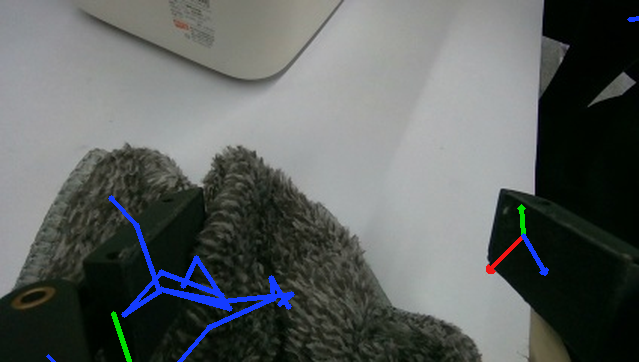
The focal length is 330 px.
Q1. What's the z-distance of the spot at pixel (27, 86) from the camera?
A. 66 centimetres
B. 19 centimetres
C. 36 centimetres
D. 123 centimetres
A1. B. 19 centimetres

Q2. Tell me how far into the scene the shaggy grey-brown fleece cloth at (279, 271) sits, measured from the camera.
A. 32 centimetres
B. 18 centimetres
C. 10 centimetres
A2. C. 10 centimetres

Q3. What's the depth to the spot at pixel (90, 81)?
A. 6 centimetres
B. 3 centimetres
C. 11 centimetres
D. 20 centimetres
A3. D. 20 centimetres

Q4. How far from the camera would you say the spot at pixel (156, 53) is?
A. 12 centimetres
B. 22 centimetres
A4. B. 22 centimetres

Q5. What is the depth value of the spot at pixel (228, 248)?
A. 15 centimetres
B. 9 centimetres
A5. B. 9 centimetres

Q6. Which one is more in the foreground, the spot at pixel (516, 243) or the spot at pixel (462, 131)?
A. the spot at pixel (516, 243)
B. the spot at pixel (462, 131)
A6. A. the spot at pixel (516, 243)

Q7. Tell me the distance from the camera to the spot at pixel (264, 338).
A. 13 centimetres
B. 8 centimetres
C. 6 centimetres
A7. B. 8 centimetres

